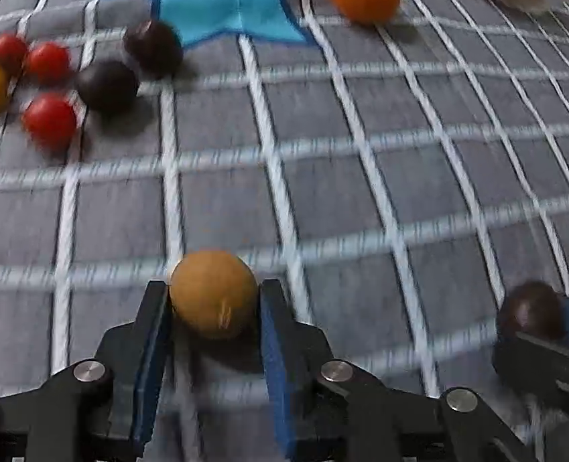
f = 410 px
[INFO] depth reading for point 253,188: 15.1 centimeters
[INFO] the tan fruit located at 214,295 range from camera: 10.8 centimeters
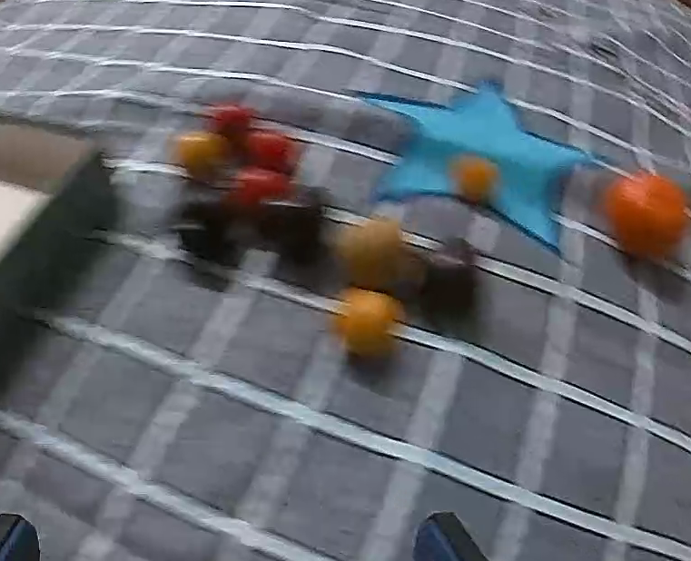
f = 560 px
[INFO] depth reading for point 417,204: 23.6 centimeters
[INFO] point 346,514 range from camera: 15.8 centimeters
